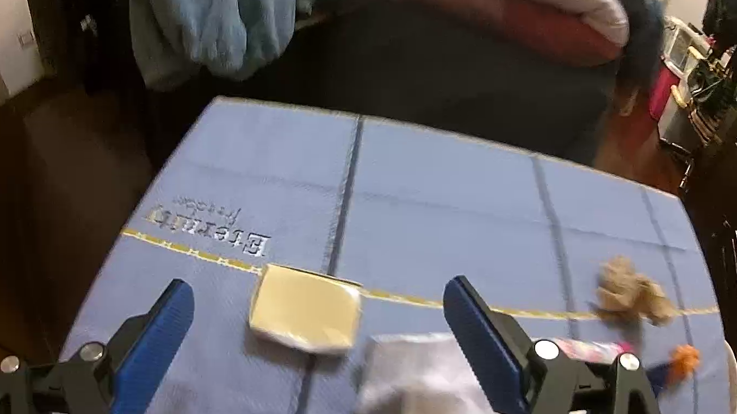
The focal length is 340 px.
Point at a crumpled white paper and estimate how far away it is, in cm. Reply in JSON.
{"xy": [428, 393], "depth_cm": 10.9}
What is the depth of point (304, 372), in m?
0.15
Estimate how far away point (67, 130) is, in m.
1.17
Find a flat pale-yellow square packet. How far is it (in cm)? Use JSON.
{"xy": [304, 309], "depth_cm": 15.3}
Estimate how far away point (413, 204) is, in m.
0.23
